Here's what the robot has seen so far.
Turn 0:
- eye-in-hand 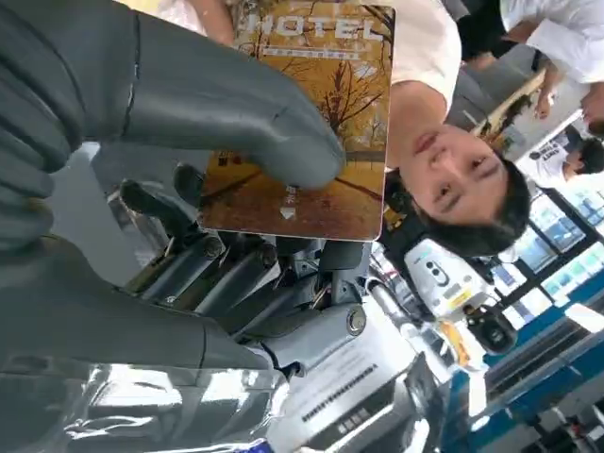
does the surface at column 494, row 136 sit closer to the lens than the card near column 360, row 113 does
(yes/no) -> No
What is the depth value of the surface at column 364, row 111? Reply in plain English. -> The surface at column 364, row 111 is at a depth of 0.4 ft.
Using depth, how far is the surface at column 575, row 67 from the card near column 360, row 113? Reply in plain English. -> The distance from the surface at column 575, row 67 to the card near column 360, row 113 is 6.7 ft.
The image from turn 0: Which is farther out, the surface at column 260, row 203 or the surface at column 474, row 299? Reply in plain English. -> Seen from the camera, of the surface at column 260, row 203 and the surface at column 474, row 299 the further one is the surface at column 474, row 299.
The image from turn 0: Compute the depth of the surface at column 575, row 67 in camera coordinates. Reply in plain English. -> Along the camera's viewing axis, the surface at column 575, row 67 is 5.5 ft out.
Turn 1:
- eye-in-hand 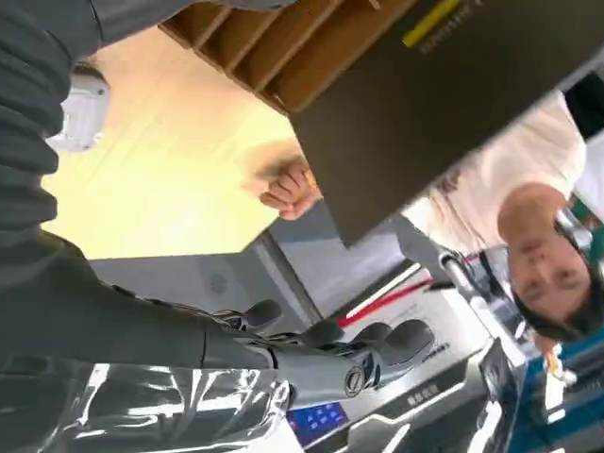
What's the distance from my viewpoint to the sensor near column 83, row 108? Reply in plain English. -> The sensor near column 83, row 108 lies at roughly 1.2 ft from the camera.
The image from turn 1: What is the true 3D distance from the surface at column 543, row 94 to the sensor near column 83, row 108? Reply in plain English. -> The Euclidean distance from the surface at column 543, row 94 to the sensor near column 83, row 108 measures 1.2 ft.
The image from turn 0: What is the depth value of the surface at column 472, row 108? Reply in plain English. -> The surface at column 472, row 108 is at a depth of 7.9 ft.
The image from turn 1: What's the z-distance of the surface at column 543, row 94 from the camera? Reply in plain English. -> Along the camera's viewing axis, the surface at column 543, row 94 is 0.9 ft out.
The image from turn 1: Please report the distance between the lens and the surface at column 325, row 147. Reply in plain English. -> The depth of the surface at column 325, row 147 is 1.3 ft.
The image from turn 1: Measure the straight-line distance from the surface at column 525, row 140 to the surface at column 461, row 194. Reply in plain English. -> The direct distance between the surface at column 525, row 140 and the surface at column 461, row 194 works out to 0.6 ft.
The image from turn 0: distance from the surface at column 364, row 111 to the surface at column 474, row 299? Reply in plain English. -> Measured point to point, the surface at column 364, row 111 and the surface at column 474, row 299 are 6.2 ft apart.
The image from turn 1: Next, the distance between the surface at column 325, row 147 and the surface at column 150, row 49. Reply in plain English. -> The Euclidean distance from the surface at column 325, row 147 to the surface at column 150, row 49 measures 0.6 ft.
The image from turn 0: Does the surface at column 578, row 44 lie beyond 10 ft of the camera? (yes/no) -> No
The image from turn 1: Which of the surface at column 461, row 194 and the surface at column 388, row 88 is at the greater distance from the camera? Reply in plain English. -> Of the surface at column 461, row 194 and the surface at column 388, row 88, the one sitting further away is the surface at column 461, row 194.
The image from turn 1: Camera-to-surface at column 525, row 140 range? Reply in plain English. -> In camera coordinates, the surface at column 525, row 140 has a depth of 2.8 ft.
